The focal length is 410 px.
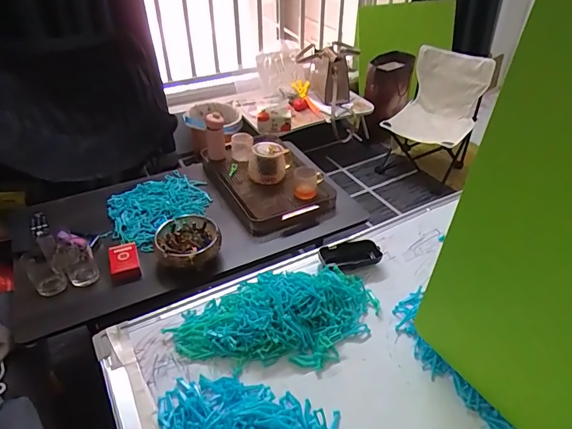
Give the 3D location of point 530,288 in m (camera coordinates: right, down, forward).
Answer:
(0.294, 0.088, 0.498)

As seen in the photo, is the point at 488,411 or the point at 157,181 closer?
the point at 488,411

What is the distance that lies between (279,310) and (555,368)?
13.79 inches

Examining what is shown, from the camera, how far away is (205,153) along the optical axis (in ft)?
3.88

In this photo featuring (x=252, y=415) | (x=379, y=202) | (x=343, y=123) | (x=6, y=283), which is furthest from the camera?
(x=343, y=123)

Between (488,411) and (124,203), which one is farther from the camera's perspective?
(124,203)

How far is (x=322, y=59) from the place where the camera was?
6.003 feet

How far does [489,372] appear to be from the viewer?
1.742ft

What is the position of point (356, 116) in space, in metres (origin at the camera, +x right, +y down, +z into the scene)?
(0.328, -0.453, 1.917)

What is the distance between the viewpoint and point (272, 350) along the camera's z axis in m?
0.58

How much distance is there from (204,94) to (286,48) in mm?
450

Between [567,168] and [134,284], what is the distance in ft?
2.56

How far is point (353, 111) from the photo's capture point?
1.90 metres

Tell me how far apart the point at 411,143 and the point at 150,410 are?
1.83 m

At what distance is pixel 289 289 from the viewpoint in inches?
24.62

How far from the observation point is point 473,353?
0.54 meters

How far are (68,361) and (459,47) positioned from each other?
2482mm

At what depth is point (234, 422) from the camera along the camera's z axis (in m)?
0.48

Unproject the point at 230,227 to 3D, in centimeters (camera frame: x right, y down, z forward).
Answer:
(-13.9, 3.2, 103.7)

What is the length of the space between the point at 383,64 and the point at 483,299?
1.70 meters

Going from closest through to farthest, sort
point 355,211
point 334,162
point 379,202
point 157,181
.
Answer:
point 355,211, point 157,181, point 379,202, point 334,162

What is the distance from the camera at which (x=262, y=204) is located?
1.03 metres

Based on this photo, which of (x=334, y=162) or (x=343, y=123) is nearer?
(x=343, y=123)
